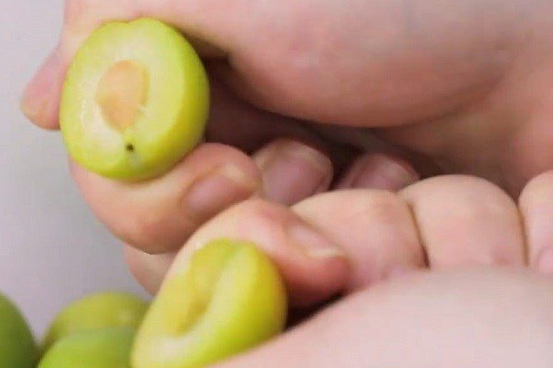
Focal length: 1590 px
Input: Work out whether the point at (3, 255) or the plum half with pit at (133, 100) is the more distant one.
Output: The point at (3, 255).
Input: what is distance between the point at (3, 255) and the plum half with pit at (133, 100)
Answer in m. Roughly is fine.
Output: 0.12 meters.
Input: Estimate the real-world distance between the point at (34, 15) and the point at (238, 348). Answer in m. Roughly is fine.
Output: 0.15 meters.
